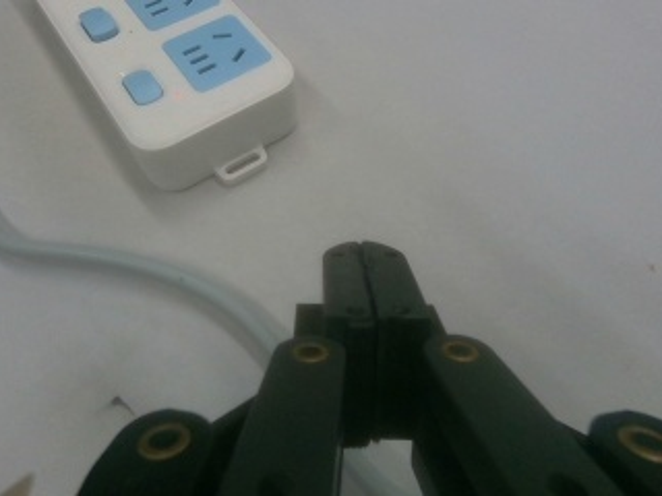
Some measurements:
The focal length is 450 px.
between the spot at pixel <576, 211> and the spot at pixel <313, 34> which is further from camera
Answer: spot at pixel <313, 34>
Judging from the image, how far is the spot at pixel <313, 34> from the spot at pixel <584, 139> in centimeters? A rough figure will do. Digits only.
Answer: 14
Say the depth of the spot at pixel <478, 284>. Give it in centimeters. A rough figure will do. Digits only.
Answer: 17
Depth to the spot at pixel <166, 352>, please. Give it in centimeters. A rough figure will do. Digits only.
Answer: 16
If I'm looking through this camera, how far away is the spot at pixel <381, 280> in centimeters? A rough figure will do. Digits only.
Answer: 9
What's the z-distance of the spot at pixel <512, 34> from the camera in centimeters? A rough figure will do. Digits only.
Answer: 23
